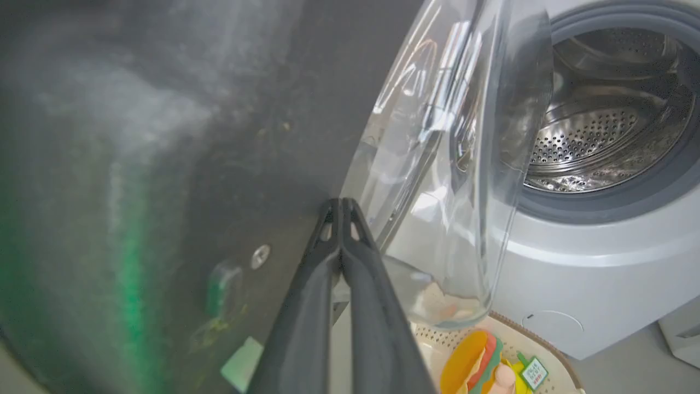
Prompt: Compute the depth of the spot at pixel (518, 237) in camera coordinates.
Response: 51.7 cm

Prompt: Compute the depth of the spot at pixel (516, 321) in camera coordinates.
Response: 60.0 cm

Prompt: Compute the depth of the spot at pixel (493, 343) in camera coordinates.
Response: 47.5 cm

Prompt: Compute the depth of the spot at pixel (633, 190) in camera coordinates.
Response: 40.9 cm

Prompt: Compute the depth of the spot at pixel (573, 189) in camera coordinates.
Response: 46.1 cm

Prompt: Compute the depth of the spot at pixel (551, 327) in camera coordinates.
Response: 56.6 cm

